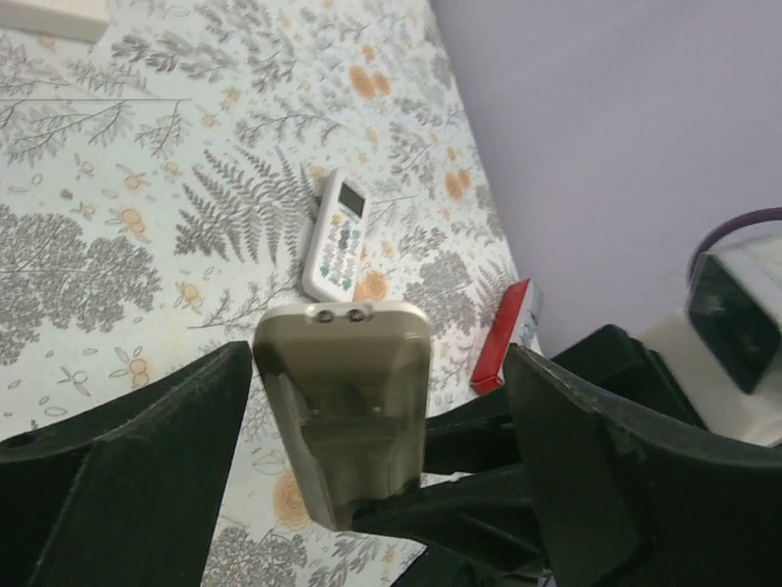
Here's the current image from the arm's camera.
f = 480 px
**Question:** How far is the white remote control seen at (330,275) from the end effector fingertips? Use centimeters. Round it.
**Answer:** Looks like 25 cm.

